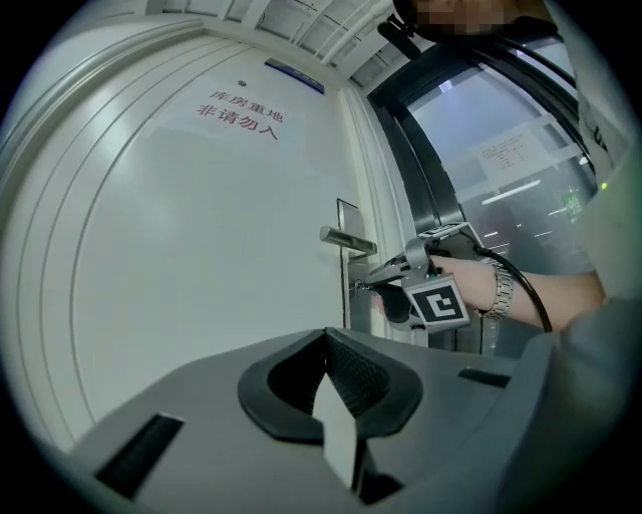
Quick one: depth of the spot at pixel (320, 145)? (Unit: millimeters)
About 354 mm
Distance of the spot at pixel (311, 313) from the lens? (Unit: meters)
About 0.242 m
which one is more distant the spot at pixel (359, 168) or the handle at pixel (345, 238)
The spot at pixel (359, 168)
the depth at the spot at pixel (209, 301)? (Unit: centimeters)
About 15.9 cm
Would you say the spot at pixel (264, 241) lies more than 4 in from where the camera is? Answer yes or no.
Yes
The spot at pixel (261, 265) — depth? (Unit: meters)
About 0.211 m
